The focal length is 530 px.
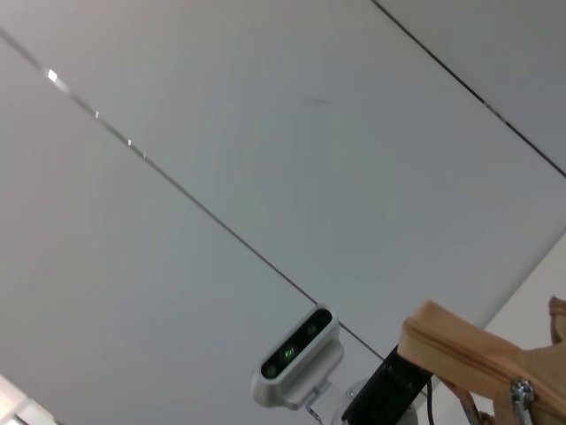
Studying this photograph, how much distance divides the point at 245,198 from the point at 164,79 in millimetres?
209

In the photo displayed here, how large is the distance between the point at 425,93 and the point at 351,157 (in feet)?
0.48

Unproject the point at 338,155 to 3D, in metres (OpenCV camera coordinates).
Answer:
(0.075, -0.088, 0.808)

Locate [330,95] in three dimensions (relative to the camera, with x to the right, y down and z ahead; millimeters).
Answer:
(62, -178, 802)

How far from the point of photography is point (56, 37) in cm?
76.7

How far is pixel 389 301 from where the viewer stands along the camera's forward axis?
82.5 centimetres

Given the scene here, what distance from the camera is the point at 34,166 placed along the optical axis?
2.557ft

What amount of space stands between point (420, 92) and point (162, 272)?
47.2 cm

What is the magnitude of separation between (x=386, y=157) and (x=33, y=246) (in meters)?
0.54

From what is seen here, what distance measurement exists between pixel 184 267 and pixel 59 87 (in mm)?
314

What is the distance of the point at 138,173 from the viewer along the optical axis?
0.79 metres

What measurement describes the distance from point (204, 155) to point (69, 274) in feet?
0.86

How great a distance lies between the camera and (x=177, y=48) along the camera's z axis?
78.1 centimetres

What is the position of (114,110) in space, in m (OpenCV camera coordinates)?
(-0.253, -0.150, 0.783)

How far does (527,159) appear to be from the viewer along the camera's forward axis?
82.6cm

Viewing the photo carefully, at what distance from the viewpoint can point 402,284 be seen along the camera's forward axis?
2.706 ft

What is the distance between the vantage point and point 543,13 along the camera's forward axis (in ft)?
2.28

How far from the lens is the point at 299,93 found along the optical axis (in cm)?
79.9
